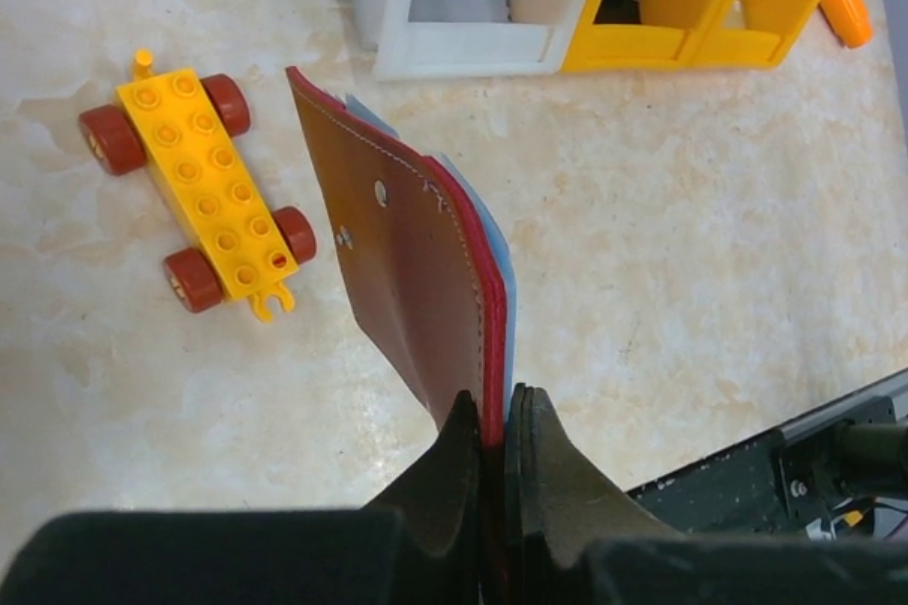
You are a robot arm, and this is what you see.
The axial distance from the jaws to the red-and-yellow toy block seen at (176, 116) is 15.2 centimeters.
The sideways correction needed to align the end effector with the red-and-yellow toy block seen at (176, 116) is 13.6 centimeters left.
